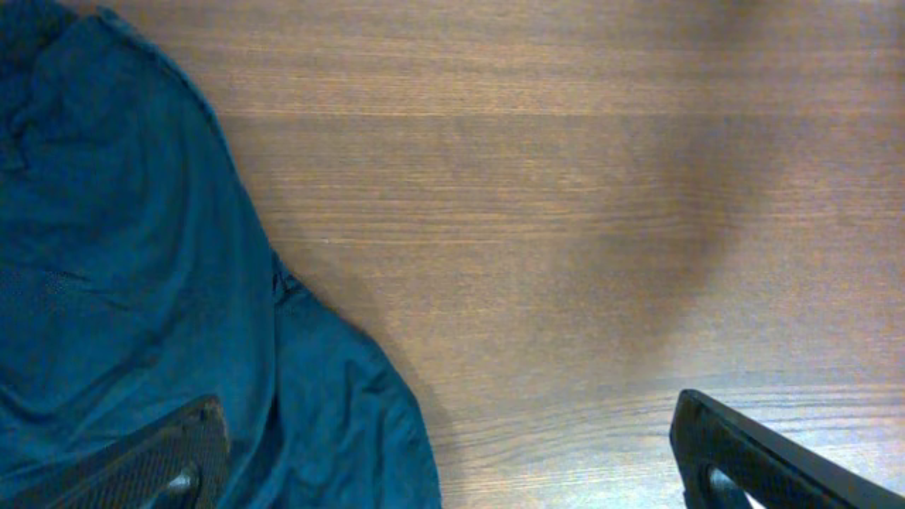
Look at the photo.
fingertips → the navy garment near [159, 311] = 11 inches.
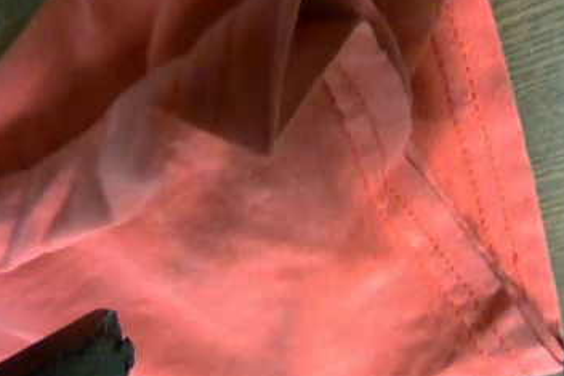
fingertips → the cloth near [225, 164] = 2 inches.
